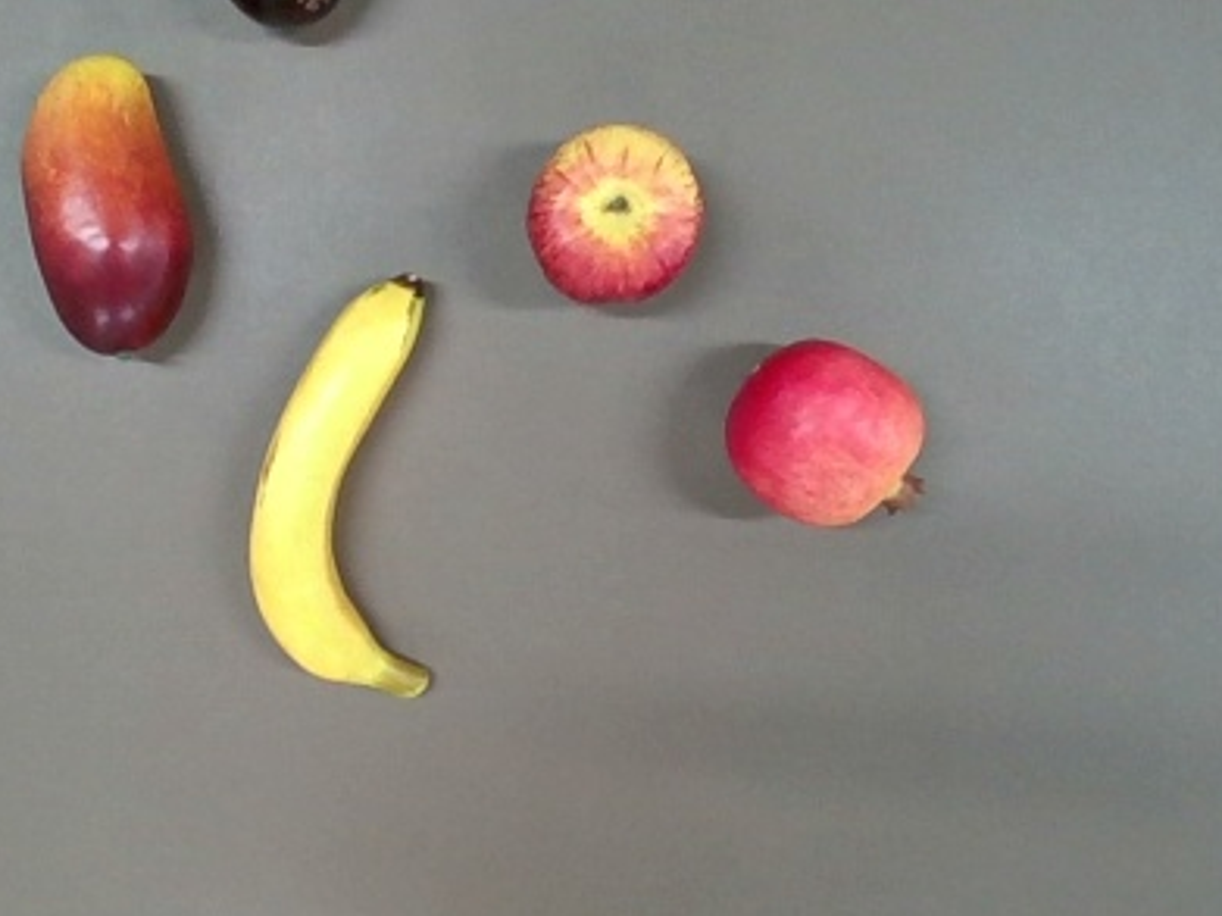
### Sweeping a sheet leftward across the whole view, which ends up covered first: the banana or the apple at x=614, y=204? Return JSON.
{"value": "the apple"}

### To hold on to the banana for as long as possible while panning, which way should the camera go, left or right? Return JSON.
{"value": "left"}

